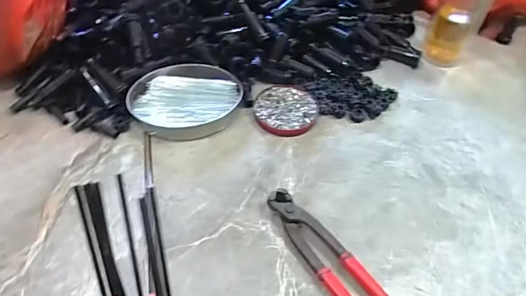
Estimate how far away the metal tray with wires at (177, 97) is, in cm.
49.1
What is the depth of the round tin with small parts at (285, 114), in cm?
49.7
